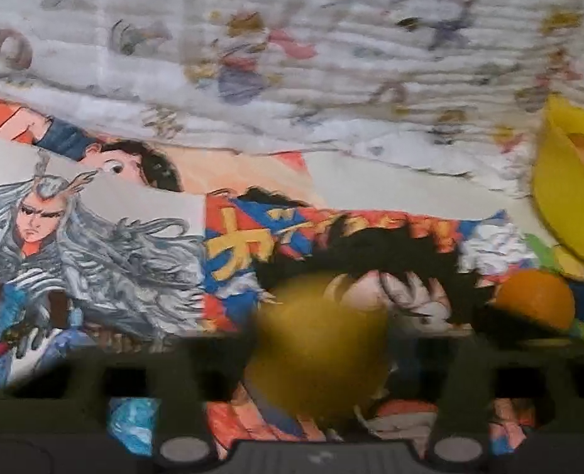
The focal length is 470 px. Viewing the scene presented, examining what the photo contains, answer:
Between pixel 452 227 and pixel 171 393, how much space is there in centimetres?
34.2

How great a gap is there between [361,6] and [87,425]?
334 millimetres

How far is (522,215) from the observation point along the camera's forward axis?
435 millimetres

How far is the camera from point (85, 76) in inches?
12.32

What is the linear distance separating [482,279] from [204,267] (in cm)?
21.2

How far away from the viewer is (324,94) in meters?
0.371

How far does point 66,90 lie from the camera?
0.316 metres

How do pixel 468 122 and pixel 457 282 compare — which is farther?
pixel 468 122

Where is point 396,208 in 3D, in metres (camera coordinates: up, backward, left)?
(0.024, -0.385, -0.088)

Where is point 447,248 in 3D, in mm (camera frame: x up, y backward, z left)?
(-10, -359, -124)

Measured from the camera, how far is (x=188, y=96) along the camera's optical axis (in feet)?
1.117

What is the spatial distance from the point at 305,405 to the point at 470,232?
1.015 feet

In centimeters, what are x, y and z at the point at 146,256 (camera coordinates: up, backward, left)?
(-1.3, -28.2, 9.1)

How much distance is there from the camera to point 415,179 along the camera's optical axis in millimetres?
424

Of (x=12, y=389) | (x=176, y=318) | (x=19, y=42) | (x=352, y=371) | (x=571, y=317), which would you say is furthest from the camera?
(x=19, y=42)

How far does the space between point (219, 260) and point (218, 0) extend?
17.9 centimetres

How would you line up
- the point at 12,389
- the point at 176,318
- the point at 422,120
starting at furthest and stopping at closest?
the point at 422,120
the point at 176,318
the point at 12,389

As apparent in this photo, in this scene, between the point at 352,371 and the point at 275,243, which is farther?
the point at 275,243

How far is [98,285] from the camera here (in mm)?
256

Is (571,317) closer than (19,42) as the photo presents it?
Yes

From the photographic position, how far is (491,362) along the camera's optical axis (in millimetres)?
90

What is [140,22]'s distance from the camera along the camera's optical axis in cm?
29.4

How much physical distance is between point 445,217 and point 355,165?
0.305ft
